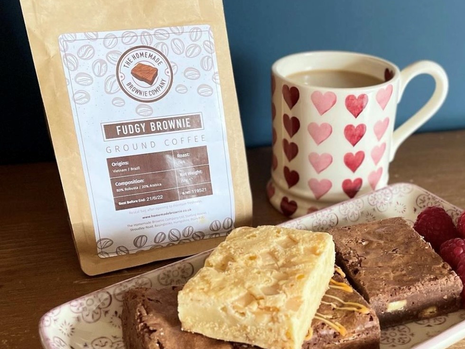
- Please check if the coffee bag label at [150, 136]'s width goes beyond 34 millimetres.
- Yes
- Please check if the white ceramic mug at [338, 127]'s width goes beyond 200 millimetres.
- No
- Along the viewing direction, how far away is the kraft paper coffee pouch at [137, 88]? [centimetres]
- 46.8 centimetres
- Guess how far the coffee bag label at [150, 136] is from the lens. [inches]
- 18.6 inches
